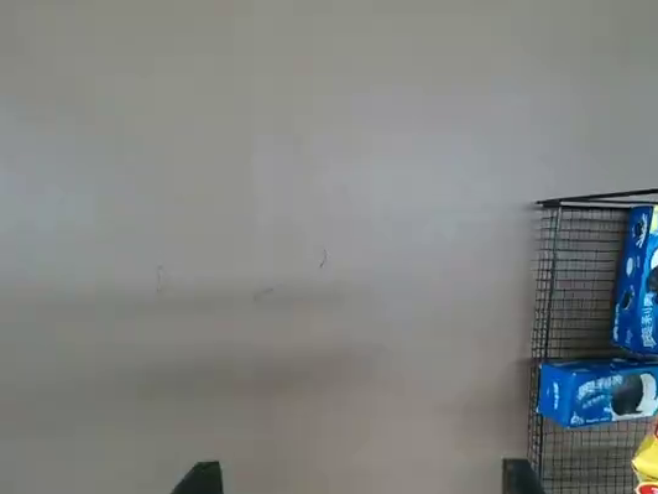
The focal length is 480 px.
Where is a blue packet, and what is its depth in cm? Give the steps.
Position in the image: (583, 391)
Opposite edges: (602, 361), (604, 423)
Size in pixels = sqrt((604 - 602)^2 + (423 - 361)^2) = 62 px
Real size: about 6.8 cm
Depth = focal length * real size / size in pixels = 480 * 6.8 / 62 = 52.6 cm
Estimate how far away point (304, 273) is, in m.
0.581
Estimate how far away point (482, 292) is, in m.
0.602
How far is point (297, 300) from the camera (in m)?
0.585
